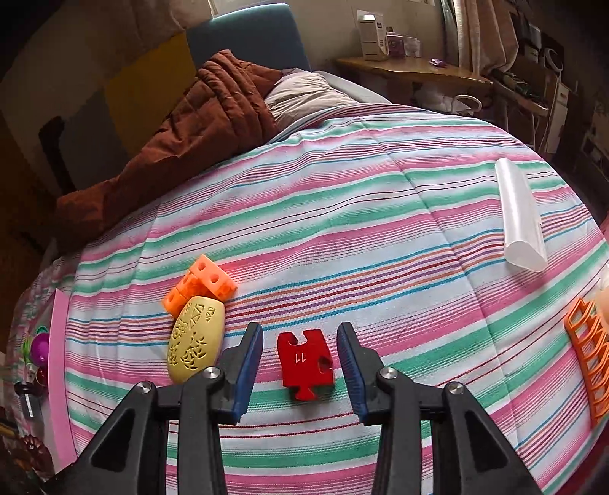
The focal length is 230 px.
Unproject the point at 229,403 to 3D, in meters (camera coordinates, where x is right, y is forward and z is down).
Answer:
(-0.024, 0.067, 0.047)

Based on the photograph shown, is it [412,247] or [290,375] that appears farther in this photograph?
[412,247]

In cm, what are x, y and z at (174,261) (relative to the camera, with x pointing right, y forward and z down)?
(-13.7, 23.0, -0.5)

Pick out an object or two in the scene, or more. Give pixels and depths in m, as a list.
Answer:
- striped bedsheet (342, 236): 0.201 m
- brown quilt (198, 126): 0.307 m

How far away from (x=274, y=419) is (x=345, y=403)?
0.157ft

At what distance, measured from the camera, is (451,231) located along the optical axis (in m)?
0.180

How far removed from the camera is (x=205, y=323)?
0.157m

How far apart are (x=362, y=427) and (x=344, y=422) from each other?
12mm

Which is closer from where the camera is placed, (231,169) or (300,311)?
(300,311)

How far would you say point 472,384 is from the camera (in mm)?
110

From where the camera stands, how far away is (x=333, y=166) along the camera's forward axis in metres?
0.257

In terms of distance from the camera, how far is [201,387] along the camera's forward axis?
0.069 m

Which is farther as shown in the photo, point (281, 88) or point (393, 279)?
point (281, 88)

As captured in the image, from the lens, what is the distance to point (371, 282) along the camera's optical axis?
0.173m

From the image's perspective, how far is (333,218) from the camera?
0.698ft

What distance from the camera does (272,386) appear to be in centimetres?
14.3

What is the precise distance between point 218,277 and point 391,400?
0.525 feet

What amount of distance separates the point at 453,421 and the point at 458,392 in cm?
1.6
